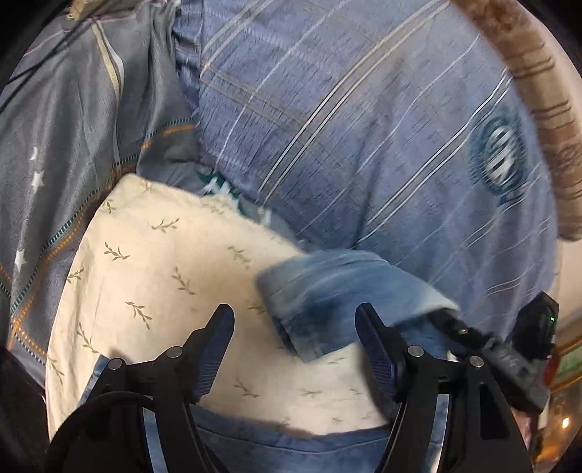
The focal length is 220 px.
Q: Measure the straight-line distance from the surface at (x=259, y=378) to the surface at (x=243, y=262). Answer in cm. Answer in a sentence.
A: The actual distance between the surface at (x=259, y=378) and the surface at (x=243, y=262) is close to 8.6 centimetres.
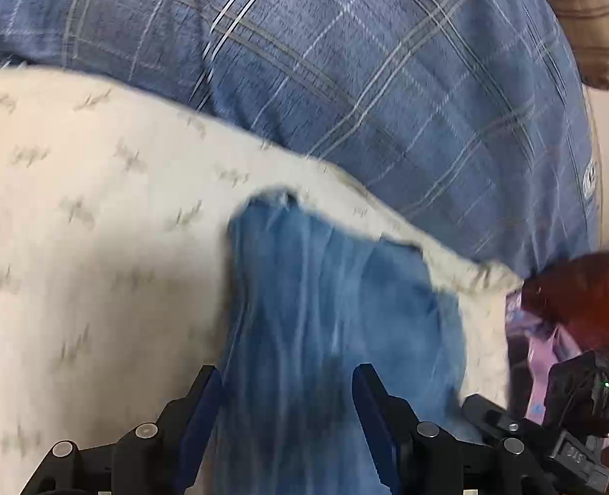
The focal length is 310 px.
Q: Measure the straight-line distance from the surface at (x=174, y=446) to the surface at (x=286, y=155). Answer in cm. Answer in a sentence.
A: The actual distance between the surface at (x=174, y=446) and the surface at (x=286, y=155) is close to 20.8 centimetres.
